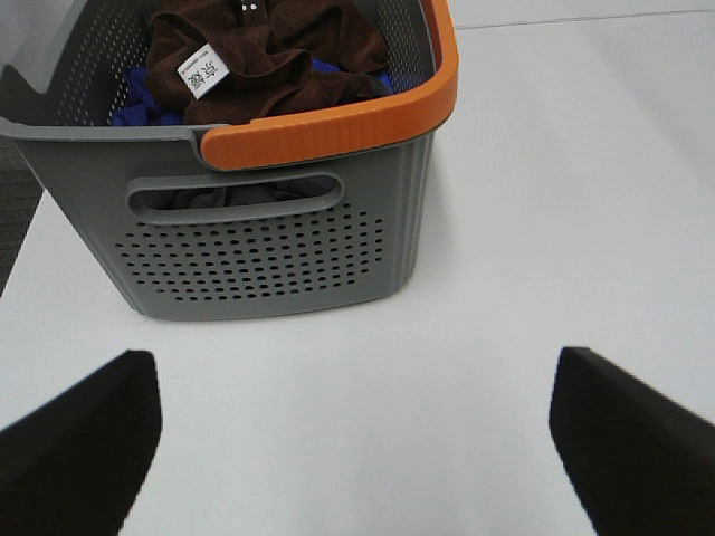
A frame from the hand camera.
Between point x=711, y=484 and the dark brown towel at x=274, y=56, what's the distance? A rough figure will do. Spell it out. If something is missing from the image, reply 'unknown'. Forty-two centimetres
